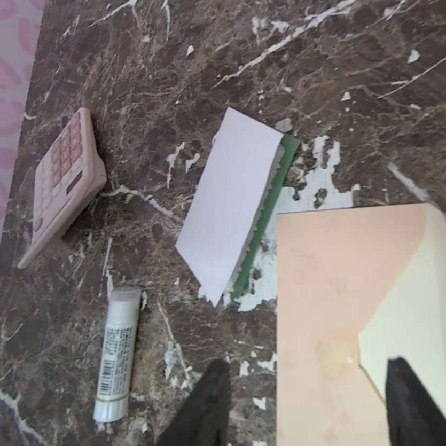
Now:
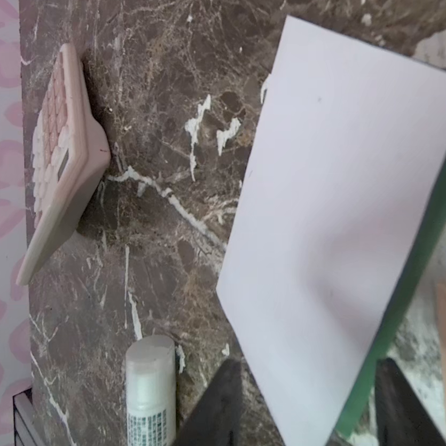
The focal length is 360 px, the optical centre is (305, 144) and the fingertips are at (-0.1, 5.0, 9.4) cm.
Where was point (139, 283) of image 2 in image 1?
[117, 260]
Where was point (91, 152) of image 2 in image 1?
[96, 174]
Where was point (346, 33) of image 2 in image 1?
[251, 116]
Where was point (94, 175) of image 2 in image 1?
[95, 190]
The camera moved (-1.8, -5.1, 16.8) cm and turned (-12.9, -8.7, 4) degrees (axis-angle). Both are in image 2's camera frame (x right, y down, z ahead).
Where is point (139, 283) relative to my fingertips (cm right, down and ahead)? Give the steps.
In image 1: (117, 260)
Lens distortion: small
With the camera's turn undone = (117, 260) rotated by (12.9, 8.7, -4) degrees = (194, 180)
Disparity in y = 180 − 283 = -103 px
Pixels from centre = 180 − 144 = 36 px
Depth = (focal length × move down − pixels from centre × move ahead) / disparity = (360 × (-5.1) − 36 × 16.8) / (-103) = (-1836 − 604.8) / (-103) = -2440.8 / (-103) = 23.7 cm
Right of the camera ≈ -11.0 cm
Down from the camera ≈ 8.6 cm
Offset = (right, down, depth) − fingertips = (-11.0, 8.6, 23.7) − (-0.1, 5.0, 9.4) = (-10.9, 3.6, 14.3) cm
Between the fingers? no
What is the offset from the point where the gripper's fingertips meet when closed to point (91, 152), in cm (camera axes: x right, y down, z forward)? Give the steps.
In image 1: (96, 174)
Lens distortion: small
With the camera's turn undone = (96, 174) rotated by (12.9, 8.7, -4) degrees = (163, 105)
Disparity in x = 163 − 91 = 72 px
Pixels from centre = 163 − 305 = -142 px
Depth = (focal length × move right − pixels from centre × move ahead) / disparity = (360 × (-1.8) − (-142) × 16.8) / 72 = (-648 − (-2385.6)) / 72 = 1737.6 / 72 = 24.1 cm
Right of the camera = (x − centre x) × depth / focal length = (91 − 305) × 24.1 / 360 = -14.3 cm
Down from the camera = (y − centre y) × depth / focal length = (152 − 144) × 24.1 / 360 = 0.5 cm
Offset = (right, down, depth) − fingertips = (-14.3, 0.5, 24.1) − (-0.1, 5.0, 9.4) = (-14.2, -4.5, 14.7) cm
Between the fingers? no
